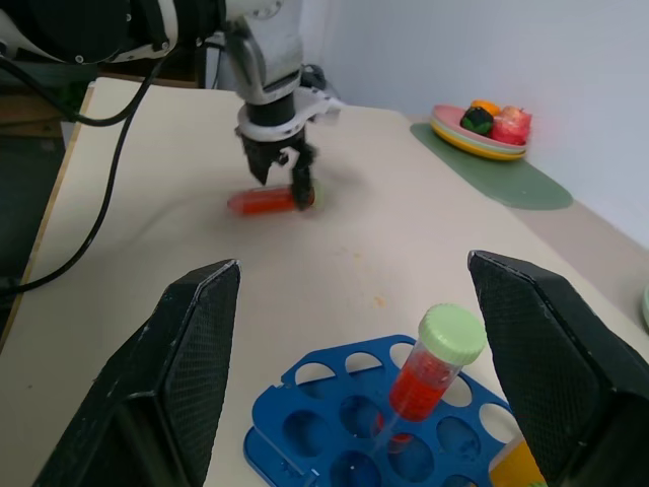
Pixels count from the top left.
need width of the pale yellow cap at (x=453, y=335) 32 millimetres
